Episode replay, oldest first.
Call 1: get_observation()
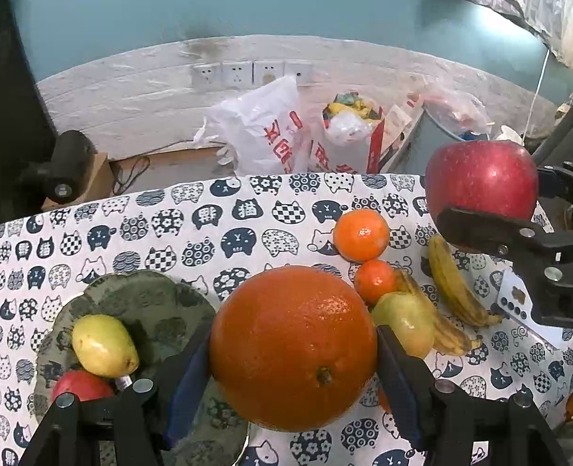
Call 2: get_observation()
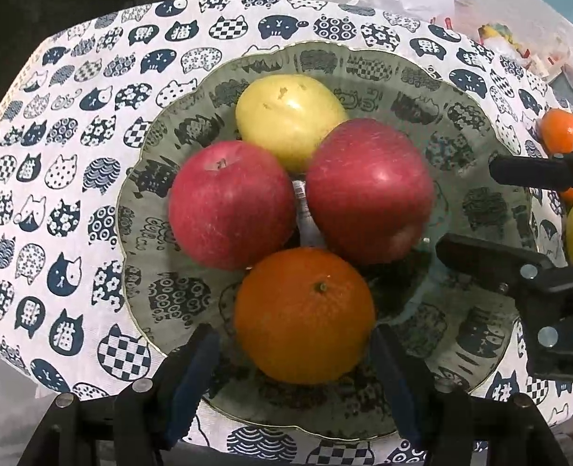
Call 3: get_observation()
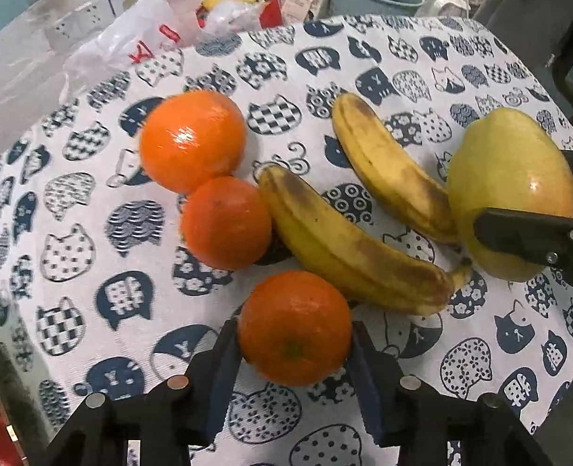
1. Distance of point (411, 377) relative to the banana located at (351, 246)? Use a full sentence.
Going straight from the banana located at (351, 246) to point (411, 377) covers 3.1 in.
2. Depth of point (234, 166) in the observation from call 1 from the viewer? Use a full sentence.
The camera is separated from point (234, 166) in the observation from call 1 by 32.2 in.
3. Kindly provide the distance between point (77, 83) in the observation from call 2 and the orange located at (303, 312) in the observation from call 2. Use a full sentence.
Measured point to point, point (77, 83) in the observation from call 2 and the orange located at (303, 312) in the observation from call 2 are 13.5 in apart.
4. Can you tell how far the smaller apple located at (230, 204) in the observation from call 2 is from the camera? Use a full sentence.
Seen from the camera, the smaller apple located at (230, 204) in the observation from call 2 lies at a depth of 5.0 in.
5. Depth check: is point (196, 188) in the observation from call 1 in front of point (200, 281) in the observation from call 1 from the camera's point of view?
no
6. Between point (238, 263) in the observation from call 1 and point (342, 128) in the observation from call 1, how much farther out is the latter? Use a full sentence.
With point (238, 263) in the observation from call 1 set to zero depth, point (342, 128) in the observation from call 1 sits at 14.4 in.
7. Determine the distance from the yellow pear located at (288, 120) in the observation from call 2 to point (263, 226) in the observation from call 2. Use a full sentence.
The yellow pear located at (288, 120) in the observation from call 2 and point (263, 226) in the observation from call 2 are 2.5 in apart.
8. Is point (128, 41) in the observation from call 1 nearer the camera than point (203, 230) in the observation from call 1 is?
no
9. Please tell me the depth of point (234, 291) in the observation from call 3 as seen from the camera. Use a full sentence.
Point (234, 291) in the observation from call 3 has a depth from the camera of 6.3 in.
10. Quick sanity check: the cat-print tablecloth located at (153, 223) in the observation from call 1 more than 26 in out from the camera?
no
